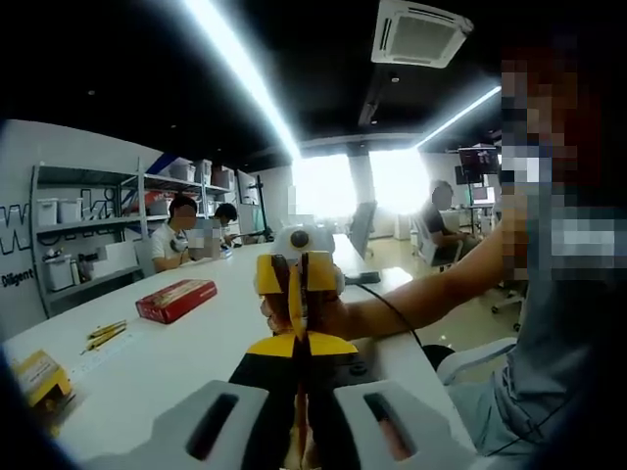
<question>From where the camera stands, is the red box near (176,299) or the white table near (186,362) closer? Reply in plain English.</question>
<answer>The white table is in front.</answer>
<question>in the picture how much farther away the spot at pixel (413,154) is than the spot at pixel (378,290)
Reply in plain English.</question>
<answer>The spot at pixel (413,154) is farther by 4.07 meters.</answer>
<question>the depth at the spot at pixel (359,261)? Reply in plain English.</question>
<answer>Depth: 0.83 meters.</answer>
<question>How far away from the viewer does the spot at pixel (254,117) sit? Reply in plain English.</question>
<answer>Somewhere near 3.17 meters.</answer>
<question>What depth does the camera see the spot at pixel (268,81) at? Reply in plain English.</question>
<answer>2.26 meters, roughly.</answer>
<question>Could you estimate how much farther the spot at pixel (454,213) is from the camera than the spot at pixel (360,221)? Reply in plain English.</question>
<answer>2.00 meters more distance.</answer>
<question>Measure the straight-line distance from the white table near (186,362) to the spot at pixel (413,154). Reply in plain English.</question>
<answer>~5.74 meters</answer>
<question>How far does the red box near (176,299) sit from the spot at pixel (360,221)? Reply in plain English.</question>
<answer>roughly 1.07 meters</answer>
